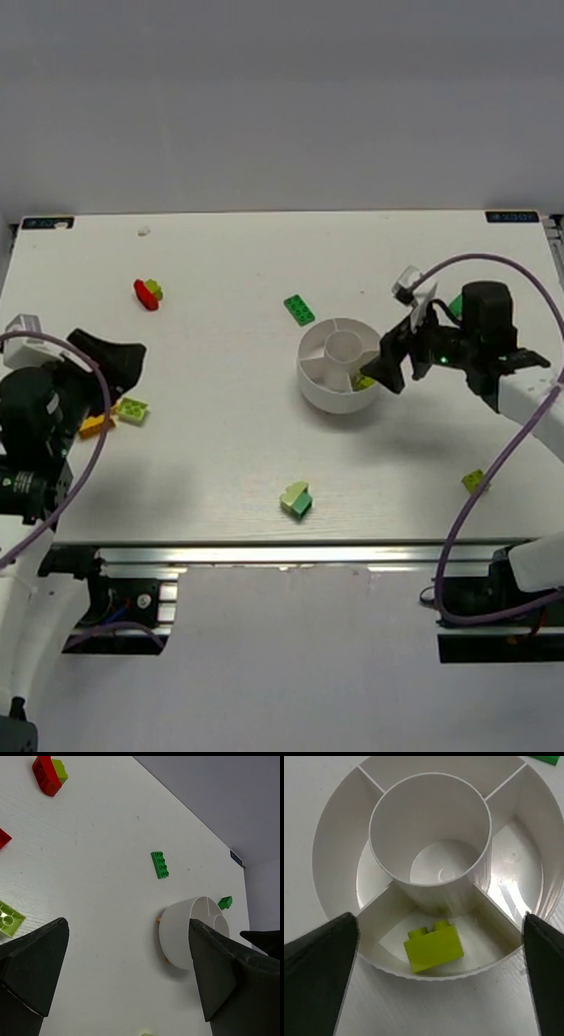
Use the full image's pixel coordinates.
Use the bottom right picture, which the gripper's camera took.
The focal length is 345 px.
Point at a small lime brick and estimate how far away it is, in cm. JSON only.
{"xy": [434, 946], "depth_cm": 20.7}
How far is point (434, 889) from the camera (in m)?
0.171
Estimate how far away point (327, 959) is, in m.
0.115
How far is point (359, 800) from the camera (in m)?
0.230
